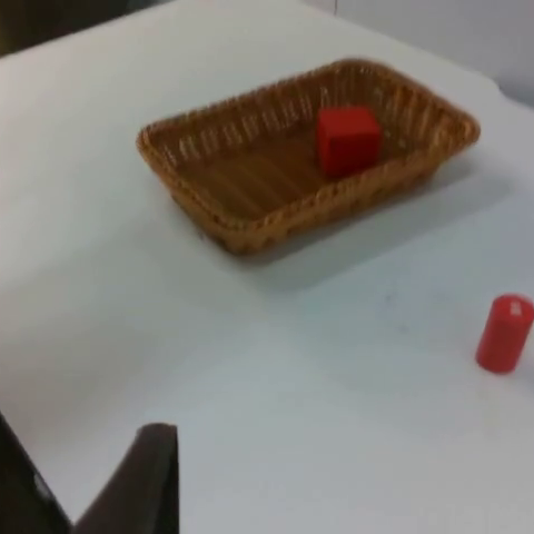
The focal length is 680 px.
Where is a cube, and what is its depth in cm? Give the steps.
Location: (348, 139)
Endpoints: (317, 142), (381, 142)
Size in the image = 381 - 317 = 64 px
True size: about 6.0 cm
Depth = focal length * true size / size in the image = 680 * 6.0 / 64 = 63.8 cm
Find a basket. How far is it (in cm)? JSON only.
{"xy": [208, 178], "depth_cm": 69.0}
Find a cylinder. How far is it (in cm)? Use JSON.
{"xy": [505, 332], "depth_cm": 47.3}
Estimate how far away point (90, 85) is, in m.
0.873
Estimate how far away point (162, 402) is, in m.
0.499
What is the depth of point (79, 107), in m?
0.833
